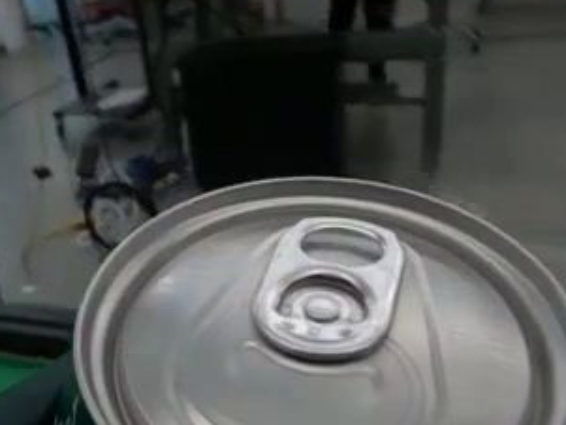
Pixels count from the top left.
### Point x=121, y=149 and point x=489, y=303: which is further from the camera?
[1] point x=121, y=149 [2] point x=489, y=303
1

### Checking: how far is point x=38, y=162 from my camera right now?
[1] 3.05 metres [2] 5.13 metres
1

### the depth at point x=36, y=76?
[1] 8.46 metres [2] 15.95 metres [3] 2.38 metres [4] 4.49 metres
4

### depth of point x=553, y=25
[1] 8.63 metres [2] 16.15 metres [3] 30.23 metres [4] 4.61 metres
4

